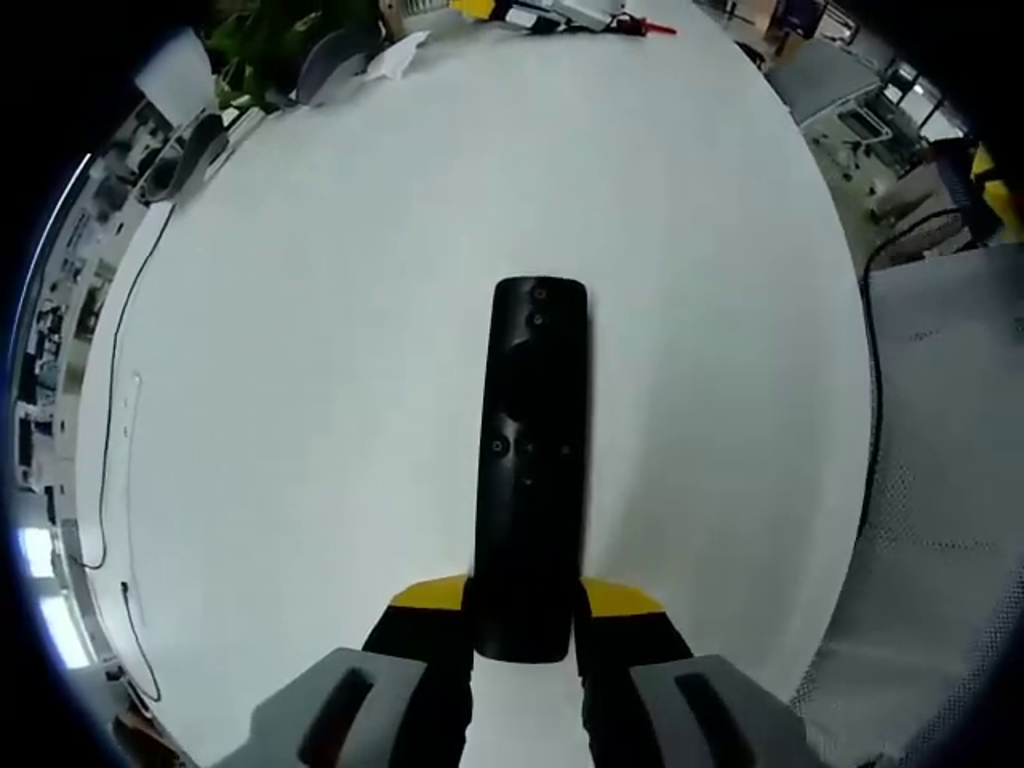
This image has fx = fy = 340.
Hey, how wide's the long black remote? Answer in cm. 3.6 cm
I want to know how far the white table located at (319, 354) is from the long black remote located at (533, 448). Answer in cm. 11.7 cm
